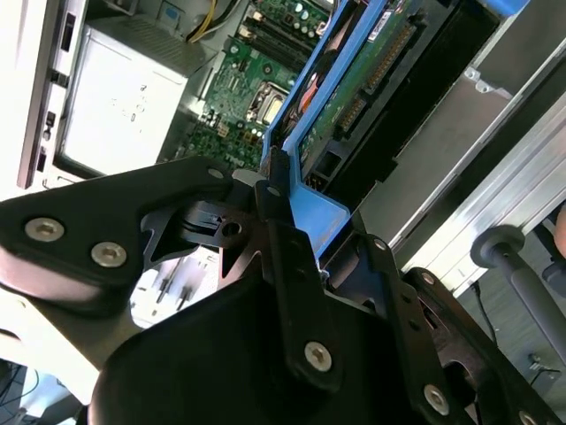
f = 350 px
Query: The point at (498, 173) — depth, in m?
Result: 0.490
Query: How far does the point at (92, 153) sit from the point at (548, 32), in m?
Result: 0.413
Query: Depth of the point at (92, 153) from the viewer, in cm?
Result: 30.7
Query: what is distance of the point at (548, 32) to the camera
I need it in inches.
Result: 11.9
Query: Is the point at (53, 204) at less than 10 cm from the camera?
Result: yes
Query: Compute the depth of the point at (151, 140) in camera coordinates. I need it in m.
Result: 0.301
